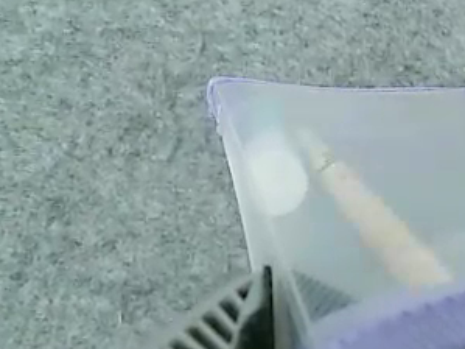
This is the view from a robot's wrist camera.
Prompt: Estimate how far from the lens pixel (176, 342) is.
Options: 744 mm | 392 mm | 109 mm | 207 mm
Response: 109 mm

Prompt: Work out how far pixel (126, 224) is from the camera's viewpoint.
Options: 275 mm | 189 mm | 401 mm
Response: 275 mm

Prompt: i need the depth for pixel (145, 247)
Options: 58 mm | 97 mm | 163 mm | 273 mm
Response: 273 mm

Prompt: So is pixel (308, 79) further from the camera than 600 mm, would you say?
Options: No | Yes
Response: No

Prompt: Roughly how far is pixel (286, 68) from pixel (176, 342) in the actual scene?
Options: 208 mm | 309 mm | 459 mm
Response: 208 mm

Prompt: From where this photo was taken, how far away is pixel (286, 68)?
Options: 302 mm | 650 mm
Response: 302 mm

